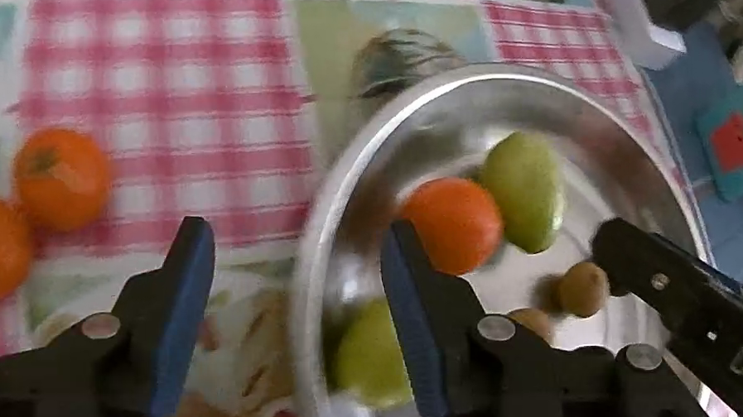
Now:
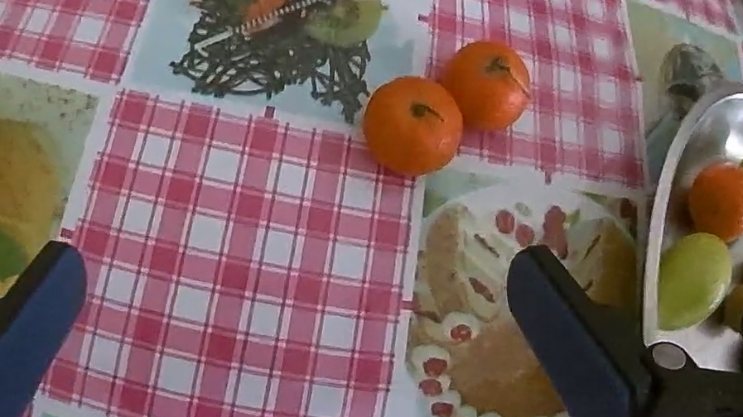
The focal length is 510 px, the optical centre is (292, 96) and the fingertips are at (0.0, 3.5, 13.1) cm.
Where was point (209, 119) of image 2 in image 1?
out of view
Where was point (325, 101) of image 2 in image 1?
out of view
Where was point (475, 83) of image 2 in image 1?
[30, 187]
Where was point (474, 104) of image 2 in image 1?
[44, 206]
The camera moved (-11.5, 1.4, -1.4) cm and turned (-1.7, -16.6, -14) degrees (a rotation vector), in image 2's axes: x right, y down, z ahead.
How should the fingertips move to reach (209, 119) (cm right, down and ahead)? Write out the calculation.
Match in image 1: out of view, so can't triangulate
Estimated depth ≈ 19.6 cm
Right of the camera = (x - centre x) * depth / focal length = (209 - 292) * 19.6 / 510 = -3.2 cm
Down from the camera = (y - centre y) * depth / focal length = (119 - 96) * 19.6 / 510 = 0.9 cm
Offset = (right, down, depth) - fingertips = (-3.2, 0.9, 19.6) - (0.0, 3.5, 13.1) = (-3.2, -2.6, 6.5) cm
Would closing now pinch that exact spot? no
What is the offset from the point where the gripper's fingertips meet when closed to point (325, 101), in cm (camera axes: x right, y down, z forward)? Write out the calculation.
Match in image 1: out of view, so can't triangulate
Estimated depth ≈ 20.5 cm
Right of the camera = (x - centre x) * depth / focal length = (325 - 292) * 20.5 / 510 = 1.3 cm
Down from the camera = (y - centre y) * depth / focal length = (101 - 96) * 20.5 / 510 = 0.2 cm
Offset = (right, down, depth) - fingertips = (1.3, 0.2, 20.5) - (0.0, 3.5, 13.1) = (1.3, -3.3, 7.4) cm
Would closing now pinch that exact spot? no
